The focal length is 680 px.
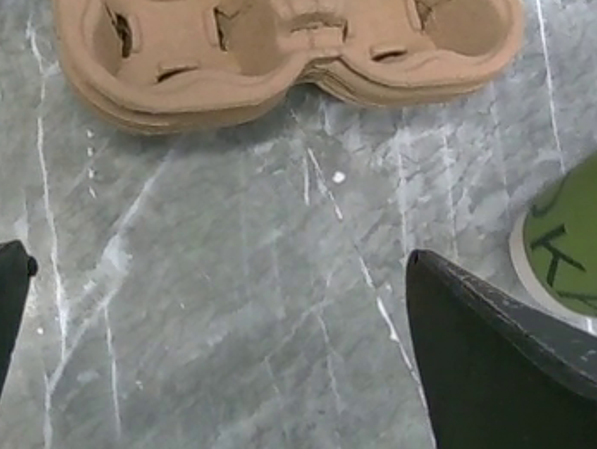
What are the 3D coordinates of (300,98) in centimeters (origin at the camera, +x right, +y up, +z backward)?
(0.1, 6.7, -35.5)

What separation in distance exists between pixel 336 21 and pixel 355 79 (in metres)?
0.03

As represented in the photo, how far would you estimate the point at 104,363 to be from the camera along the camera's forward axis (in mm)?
302

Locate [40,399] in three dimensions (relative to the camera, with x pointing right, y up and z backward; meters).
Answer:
(-0.113, -0.077, -0.291)

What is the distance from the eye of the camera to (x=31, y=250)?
0.30 metres

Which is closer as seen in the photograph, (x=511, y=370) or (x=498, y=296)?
(x=511, y=370)

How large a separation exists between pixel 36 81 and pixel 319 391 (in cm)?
20.2

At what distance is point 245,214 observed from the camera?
0.34 metres

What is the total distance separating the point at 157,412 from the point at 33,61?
0.18 metres

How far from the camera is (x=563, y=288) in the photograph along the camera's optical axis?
12.36 inches

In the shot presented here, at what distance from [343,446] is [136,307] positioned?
11.9 centimetres

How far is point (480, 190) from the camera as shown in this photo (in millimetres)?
381

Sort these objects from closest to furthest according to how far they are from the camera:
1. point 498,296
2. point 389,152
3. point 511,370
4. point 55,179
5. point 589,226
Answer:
point 511,370
point 498,296
point 589,226
point 55,179
point 389,152

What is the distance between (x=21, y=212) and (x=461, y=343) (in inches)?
9.54

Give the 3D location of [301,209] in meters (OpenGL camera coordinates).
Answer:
(0.001, 0.008, -0.345)

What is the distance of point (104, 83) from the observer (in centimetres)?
25.1

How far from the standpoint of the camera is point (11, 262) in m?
0.14

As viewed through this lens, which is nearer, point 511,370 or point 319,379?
point 511,370

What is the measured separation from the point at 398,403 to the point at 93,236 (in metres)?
0.17

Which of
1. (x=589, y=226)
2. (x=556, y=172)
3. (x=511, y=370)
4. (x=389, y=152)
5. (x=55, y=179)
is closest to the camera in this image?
(x=511, y=370)

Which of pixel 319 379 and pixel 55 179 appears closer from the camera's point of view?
pixel 55 179

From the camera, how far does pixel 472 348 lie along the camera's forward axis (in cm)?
11.1

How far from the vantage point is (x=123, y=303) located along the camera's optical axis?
0.31 meters
